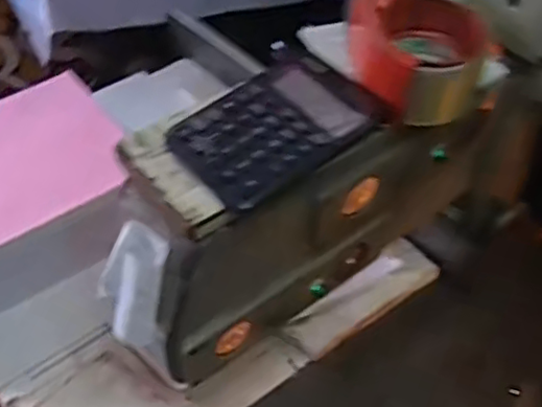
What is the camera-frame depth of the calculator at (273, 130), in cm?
50.9
